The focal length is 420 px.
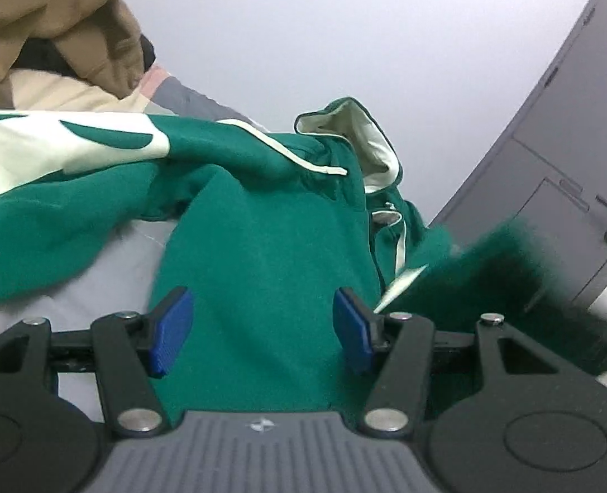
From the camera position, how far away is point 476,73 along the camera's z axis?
5.530ft

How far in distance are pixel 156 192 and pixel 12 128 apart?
147mm

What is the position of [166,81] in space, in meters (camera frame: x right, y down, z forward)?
(-0.225, -0.271, 0.630)

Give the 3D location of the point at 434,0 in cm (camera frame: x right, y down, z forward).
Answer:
(57.3, -100.8, 147.5)

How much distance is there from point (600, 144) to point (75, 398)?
1742mm

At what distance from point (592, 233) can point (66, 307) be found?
151.8 centimetres

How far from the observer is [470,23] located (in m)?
1.549

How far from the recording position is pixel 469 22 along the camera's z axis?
1.549 meters

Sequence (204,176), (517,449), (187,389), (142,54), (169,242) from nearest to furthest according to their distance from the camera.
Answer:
(517,449)
(187,389)
(169,242)
(204,176)
(142,54)

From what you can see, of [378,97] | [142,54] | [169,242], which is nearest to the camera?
[169,242]

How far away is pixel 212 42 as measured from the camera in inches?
56.64

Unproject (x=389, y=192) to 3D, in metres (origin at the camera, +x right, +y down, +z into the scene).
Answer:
(0.148, -0.091, 0.705)

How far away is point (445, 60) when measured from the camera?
1.633 metres

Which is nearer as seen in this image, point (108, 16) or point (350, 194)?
point (108, 16)

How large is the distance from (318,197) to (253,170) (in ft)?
0.537

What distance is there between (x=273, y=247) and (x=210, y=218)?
3.58 inches

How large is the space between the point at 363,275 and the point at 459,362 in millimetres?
403

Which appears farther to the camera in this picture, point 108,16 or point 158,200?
point 108,16

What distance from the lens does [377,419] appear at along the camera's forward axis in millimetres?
66

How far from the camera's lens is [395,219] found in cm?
65.8

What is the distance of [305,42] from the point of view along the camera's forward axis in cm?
150.3

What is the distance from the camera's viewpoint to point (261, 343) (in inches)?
11.70

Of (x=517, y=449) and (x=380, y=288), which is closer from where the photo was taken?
(x=517, y=449)
